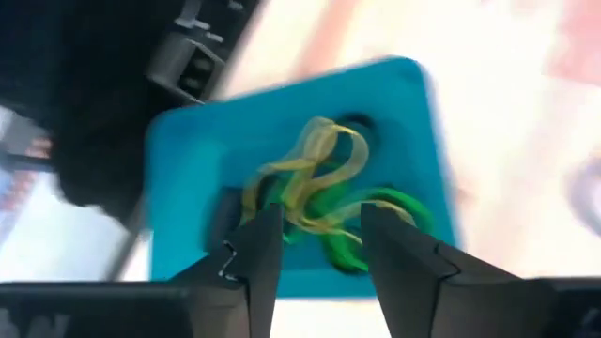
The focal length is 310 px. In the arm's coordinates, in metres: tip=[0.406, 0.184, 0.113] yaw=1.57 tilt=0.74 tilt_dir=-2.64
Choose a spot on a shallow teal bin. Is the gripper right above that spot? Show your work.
Shallow teal bin: at (213, 140)
Where the gripper would land: (381, 235)
Gap right in the image ~ -0.124 m
Gap up in the image ~ 0.077 m
Image right, in the arm's axes = (cos(yaw), sin(yaw)) = (cos(1.57), sin(1.57)) = (0.001, 1.000)
Image up, in the arm's axes = (-sin(yaw), cos(yaw)) = (-1.000, 0.001)
Move = gap right * image right + gap up * image up = -0.124 * (0.001, 1.000) + 0.077 * (-1.000, 0.001) = (-0.077, -0.124) m
New position = tip + move = (0.406, 0.184) + (-0.077, -0.124) = (0.329, 0.060) m
Distance to move = sqrt((-0.077)**2 + (-0.124)**2) = 0.146 m
Lined up (within 0.02 m)? 0.146 >= 0.02, so no
